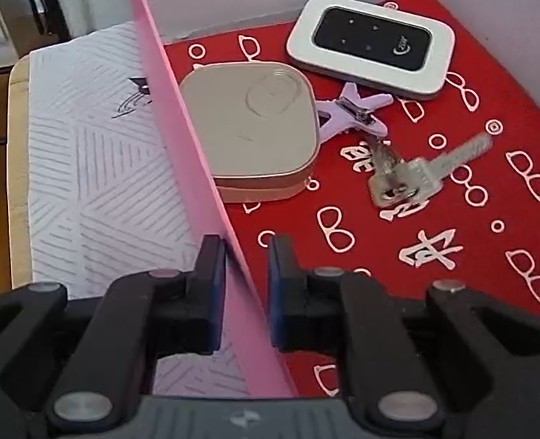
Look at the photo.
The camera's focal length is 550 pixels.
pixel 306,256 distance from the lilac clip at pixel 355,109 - 91 millimeters
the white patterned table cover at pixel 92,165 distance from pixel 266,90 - 106 millimeters
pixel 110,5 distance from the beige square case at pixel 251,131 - 980 millimeters
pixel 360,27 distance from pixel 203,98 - 115 millimeters
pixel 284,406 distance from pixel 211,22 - 305 millimeters
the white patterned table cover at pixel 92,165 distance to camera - 301 millimeters
